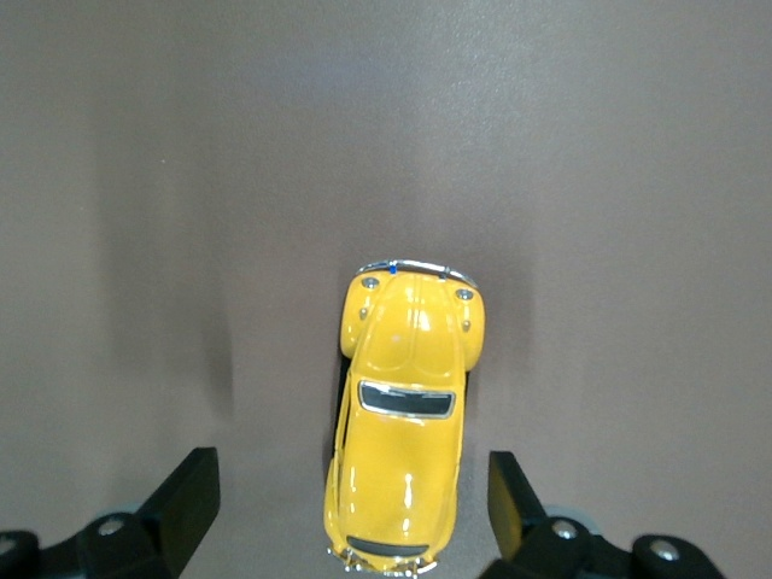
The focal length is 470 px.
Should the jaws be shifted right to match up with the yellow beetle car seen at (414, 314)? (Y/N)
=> Y.
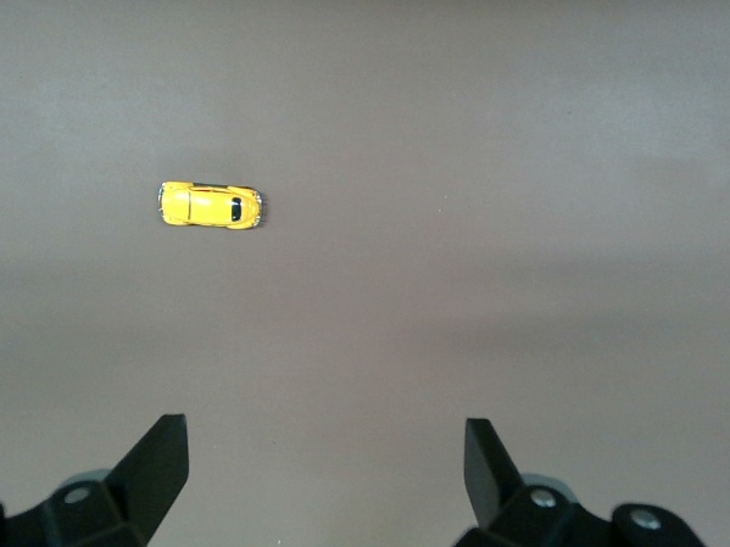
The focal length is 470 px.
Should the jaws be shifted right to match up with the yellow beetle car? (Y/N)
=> N.
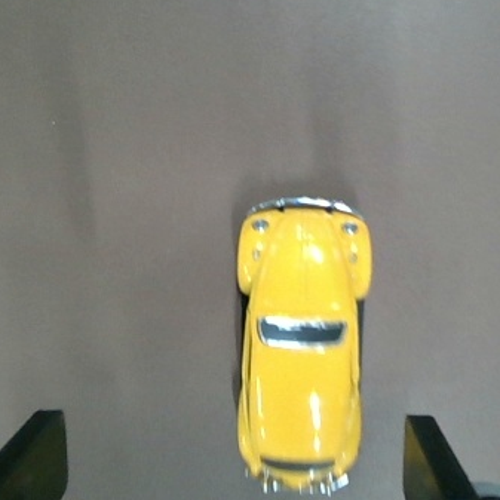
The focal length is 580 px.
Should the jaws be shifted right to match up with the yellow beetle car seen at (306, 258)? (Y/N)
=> Y.
